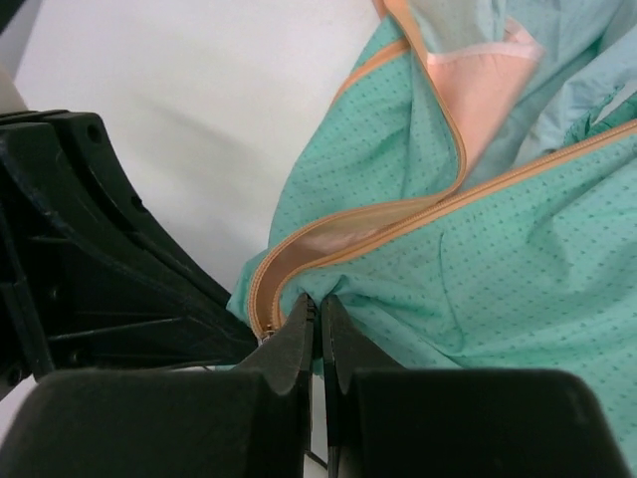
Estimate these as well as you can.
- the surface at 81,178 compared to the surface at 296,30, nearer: The surface at 81,178
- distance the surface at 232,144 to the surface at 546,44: 24.3 cm
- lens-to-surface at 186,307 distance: 15.8 cm
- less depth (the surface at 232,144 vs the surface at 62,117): The surface at 62,117
